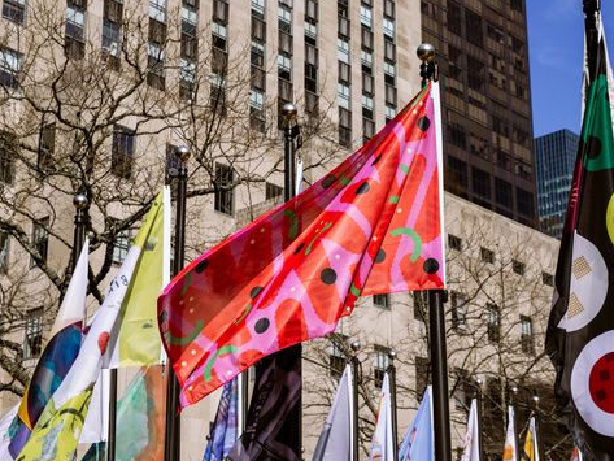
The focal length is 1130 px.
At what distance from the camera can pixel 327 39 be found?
7888 centimetres

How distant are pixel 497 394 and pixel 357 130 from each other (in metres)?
35.4

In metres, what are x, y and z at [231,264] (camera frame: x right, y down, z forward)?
(-0.76, 0.34, 11.51)

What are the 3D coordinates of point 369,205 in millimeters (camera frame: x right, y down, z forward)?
(633, -250, 11497)

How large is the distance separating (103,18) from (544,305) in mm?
30119

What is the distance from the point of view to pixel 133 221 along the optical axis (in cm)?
2607

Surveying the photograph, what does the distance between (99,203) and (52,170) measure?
4.40 feet

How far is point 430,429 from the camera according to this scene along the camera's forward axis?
78.8ft

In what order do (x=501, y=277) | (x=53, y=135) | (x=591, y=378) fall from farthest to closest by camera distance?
(x=501, y=277), (x=53, y=135), (x=591, y=378)

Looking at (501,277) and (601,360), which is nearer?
(601,360)

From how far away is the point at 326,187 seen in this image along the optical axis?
38.7 feet

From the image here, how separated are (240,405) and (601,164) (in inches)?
327

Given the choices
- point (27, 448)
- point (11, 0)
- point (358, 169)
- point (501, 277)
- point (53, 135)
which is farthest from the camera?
point (11, 0)

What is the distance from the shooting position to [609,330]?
9.50 m

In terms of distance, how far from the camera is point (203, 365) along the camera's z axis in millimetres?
10913

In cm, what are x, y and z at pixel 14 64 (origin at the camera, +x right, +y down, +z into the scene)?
(-1199, -682, 4680)

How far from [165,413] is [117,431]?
1213 millimetres

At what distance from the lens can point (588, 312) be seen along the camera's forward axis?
31.9ft

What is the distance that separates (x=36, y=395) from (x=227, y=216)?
38247mm

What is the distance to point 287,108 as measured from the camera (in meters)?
13.6

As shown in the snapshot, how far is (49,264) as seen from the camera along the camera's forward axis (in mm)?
47532

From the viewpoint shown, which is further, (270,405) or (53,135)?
(53,135)

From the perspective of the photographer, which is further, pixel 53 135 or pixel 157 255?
pixel 53 135
